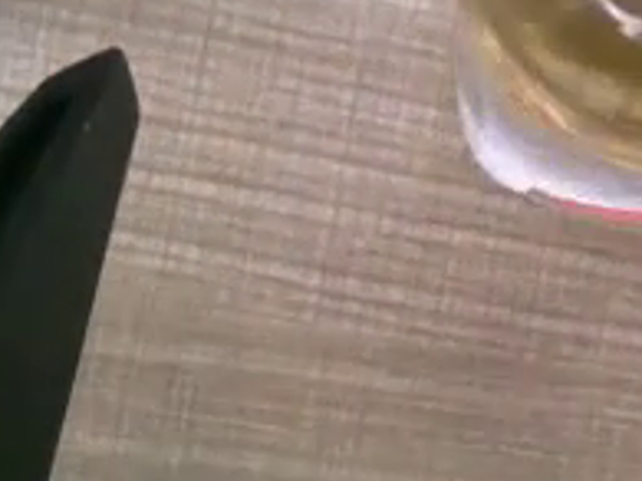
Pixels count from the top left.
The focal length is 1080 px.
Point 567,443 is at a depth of 21.0 centimetres.
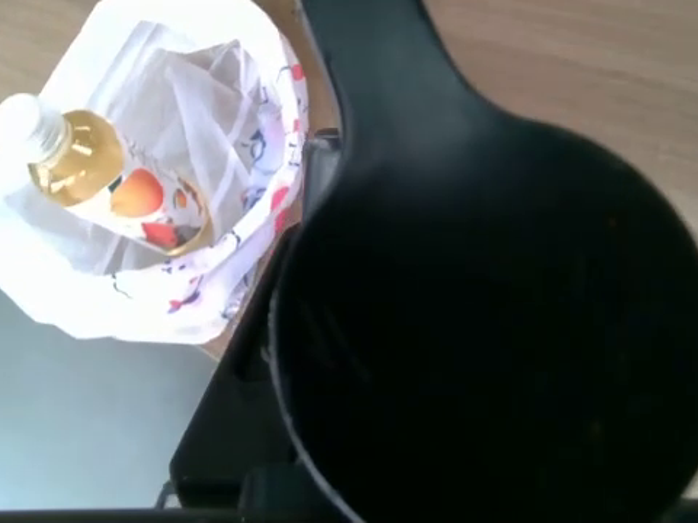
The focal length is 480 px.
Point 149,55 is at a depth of 46.0 centimetres.
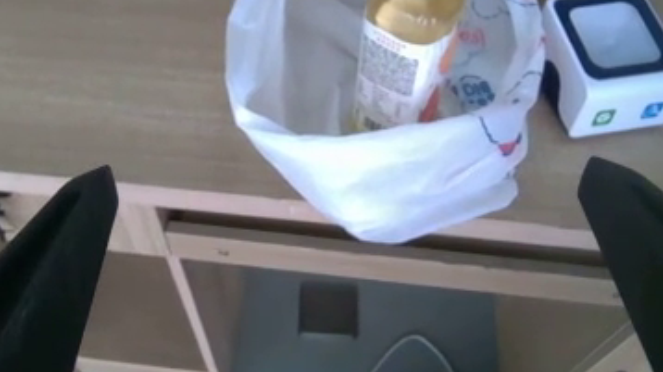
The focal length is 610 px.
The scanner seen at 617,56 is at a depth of 52.4 centimetres.
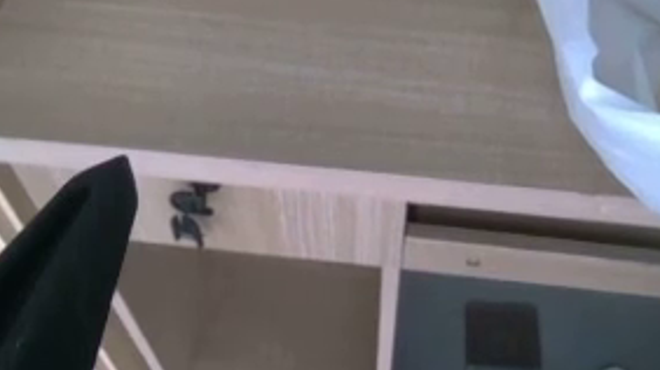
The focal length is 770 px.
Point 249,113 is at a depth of 52.1 centimetres.
